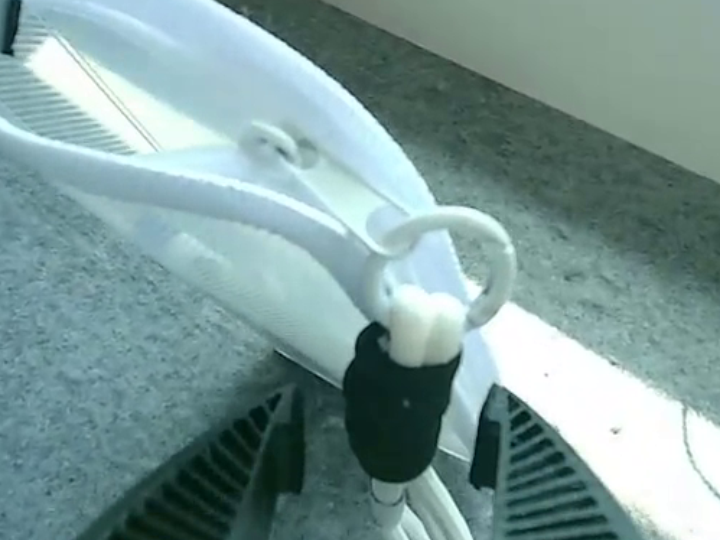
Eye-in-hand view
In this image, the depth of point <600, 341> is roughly 32.8 cm.
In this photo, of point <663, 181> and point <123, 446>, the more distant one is point <663, 181>.
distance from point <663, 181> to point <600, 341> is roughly 14.4 cm
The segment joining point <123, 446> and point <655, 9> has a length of 37.1 cm.
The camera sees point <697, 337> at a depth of 33.5 cm.
